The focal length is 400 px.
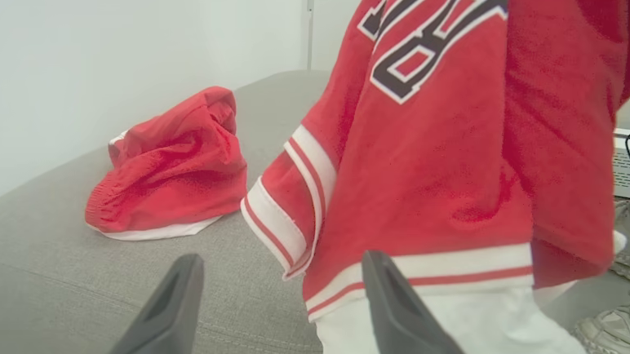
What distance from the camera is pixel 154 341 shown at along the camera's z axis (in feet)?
0.241

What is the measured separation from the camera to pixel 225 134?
391 mm

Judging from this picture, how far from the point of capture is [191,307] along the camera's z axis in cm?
8.9

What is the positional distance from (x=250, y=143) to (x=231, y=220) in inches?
9.09

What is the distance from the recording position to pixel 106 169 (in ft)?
1.745

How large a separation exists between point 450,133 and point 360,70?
0.071 meters

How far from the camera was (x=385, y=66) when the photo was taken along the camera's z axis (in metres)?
0.195

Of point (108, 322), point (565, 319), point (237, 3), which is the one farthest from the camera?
point (237, 3)

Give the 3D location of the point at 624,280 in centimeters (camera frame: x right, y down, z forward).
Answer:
(69.3, 22.9, 88.2)

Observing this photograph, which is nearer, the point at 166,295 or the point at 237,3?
the point at 166,295

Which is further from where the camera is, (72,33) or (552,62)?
(72,33)

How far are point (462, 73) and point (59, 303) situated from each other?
0.388 meters

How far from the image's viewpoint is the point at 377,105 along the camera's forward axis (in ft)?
0.633

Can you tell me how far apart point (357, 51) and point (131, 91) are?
2.661 feet

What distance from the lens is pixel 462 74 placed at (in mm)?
170

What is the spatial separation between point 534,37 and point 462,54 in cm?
3.0

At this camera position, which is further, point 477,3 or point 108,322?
point 108,322

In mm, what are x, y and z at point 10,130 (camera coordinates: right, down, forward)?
(-501, -79, 635)

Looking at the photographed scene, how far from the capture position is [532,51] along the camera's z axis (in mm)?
172

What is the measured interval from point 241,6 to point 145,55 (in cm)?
47.6

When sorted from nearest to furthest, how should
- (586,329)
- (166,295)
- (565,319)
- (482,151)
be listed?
(166,295)
(482,151)
(586,329)
(565,319)

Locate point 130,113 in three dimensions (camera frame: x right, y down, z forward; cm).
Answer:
(-41.2, -14.3, 90.0)

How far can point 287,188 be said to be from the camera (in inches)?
8.59
